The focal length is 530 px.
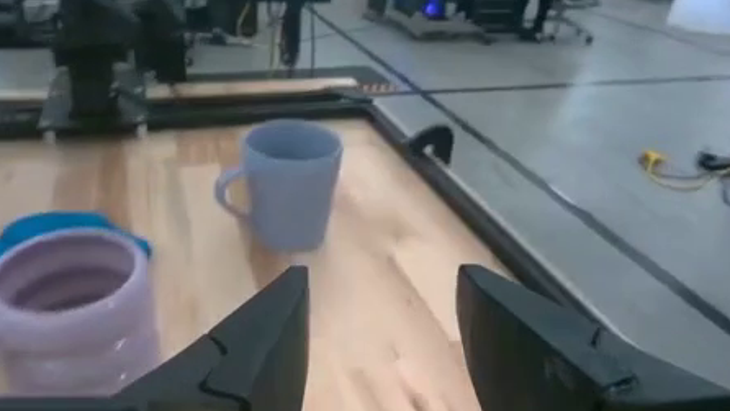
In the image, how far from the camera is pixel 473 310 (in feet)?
0.313

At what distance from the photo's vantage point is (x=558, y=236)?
224.8cm

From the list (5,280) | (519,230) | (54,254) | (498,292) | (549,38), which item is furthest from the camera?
(549,38)

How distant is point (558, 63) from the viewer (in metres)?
4.454

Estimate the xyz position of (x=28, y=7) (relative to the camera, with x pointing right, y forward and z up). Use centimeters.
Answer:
(-28.6, 42.6, 16.8)

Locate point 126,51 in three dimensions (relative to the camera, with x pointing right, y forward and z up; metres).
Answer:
(-0.293, 0.629, 0.189)

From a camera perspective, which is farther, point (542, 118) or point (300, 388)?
point (542, 118)

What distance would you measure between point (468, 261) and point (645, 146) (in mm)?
3074

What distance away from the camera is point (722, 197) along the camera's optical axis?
2703 millimetres

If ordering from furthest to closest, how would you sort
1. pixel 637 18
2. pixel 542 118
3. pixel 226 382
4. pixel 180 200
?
pixel 637 18
pixel 542 118
pixel 180 200
pixel 226 382

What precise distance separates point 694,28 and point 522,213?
4518 millimetres

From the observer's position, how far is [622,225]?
7.809 ft

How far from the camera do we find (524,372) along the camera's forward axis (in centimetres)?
7.8

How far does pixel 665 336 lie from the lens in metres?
1.789

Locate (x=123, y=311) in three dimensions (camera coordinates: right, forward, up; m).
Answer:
(-0.127, 0.271, -0.056)

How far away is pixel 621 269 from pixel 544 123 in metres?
1.429

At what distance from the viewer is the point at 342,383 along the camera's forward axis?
0.368 meters

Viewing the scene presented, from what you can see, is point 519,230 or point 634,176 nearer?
point 519,230

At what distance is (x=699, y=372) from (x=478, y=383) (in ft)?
6.287

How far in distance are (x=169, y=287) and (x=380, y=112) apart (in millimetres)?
435

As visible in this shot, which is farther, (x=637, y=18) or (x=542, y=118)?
(x=637, y=18)

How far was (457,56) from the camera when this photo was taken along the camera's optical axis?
435.9 cm

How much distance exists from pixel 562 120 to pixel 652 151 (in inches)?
21.73
